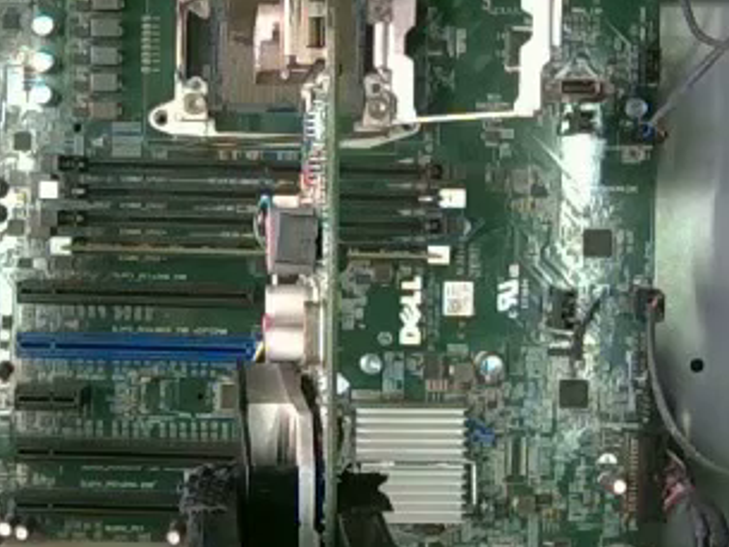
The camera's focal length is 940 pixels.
How far away does pixel (472, 192) sit from the point where this was shot, in inches? Digits only.

14.5

Report the depth value at pixel (163, 5). Use inches. Digits only.

13.8

Please determine how far apart pixel (646, 481) and pixel (209, 228) are. Use inches. Digits only.

7.6

Could you tell me how far apart pixel (479, 466) and pixel (405, 366) really are, in inches? Digits only.

1.9

What depth would a depth sensor at the camera report for pixel (405, 366), in inches? Digits only.

14.5

What is the direct line distance between pixel (472, 192) and pixel (163, 5), in inches? Digits only.

5.4

